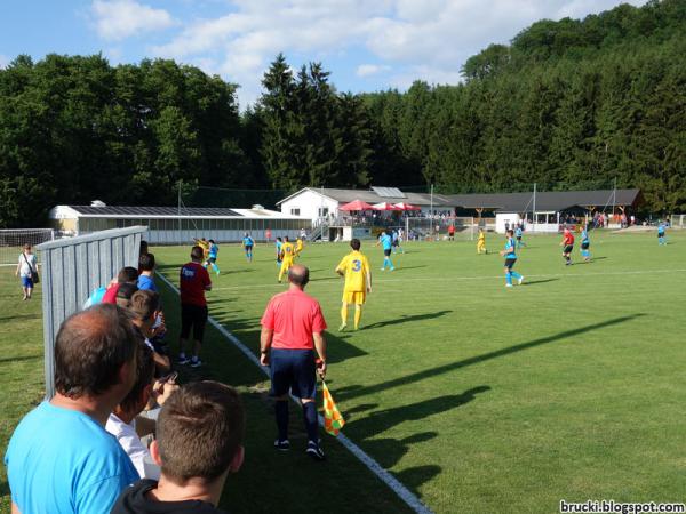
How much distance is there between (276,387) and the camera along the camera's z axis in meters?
5.92

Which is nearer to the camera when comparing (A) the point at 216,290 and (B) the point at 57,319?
(B) the point at 57,319

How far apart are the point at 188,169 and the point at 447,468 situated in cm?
6340

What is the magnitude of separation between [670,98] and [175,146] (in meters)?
60.9

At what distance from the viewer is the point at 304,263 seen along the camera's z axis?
29.8 m

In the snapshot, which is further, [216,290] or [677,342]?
[216,290]

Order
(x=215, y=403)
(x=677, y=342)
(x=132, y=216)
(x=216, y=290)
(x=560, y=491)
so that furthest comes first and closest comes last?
1. (x=132, y=216)
2. (x=216, y=290)
3. (x=677, y=342)
4. (x=560, y=491)
5. (x=215, y=403)

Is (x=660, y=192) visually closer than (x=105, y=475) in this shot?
No

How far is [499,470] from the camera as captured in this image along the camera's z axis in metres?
5.35

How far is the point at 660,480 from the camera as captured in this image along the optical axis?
5.07m

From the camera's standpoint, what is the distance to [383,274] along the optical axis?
2386 centimetres

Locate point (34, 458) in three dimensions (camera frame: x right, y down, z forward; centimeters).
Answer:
(-112, 73, 214)

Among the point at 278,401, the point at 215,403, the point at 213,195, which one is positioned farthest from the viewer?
the point at 213,195

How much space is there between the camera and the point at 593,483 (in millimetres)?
5031

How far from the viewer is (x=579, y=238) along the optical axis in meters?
50.3

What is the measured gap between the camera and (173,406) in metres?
1.93

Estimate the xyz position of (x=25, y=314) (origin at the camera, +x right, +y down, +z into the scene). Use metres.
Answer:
(-7.90, 1.44, 14.70)

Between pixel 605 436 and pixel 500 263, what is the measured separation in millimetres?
22329

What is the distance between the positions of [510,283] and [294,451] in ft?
47.8

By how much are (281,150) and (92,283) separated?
6915cm

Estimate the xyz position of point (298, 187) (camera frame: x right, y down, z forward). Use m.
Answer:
(-5.65, -8.88, 75.75)

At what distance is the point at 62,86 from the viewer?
195 feet

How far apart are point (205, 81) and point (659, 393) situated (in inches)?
2780
